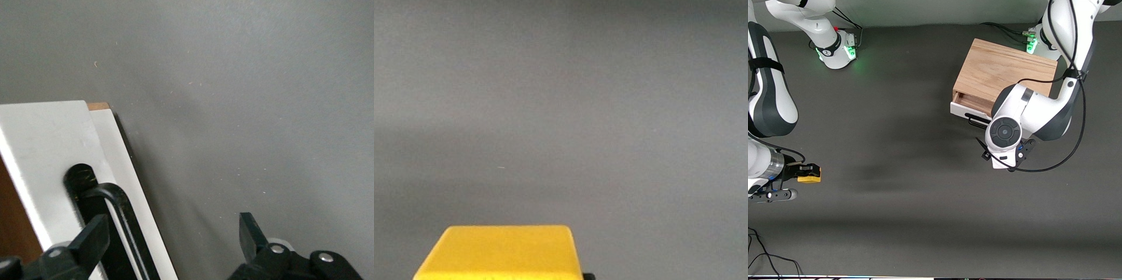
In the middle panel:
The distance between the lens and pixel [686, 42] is 38 cm.
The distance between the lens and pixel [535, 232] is 16 cm.
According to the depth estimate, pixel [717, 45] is 38 cm from the camera.
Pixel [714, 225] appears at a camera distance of 41 cm.
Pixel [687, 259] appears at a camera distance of 42 cm.
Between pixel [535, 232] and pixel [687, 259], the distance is 30 cm.
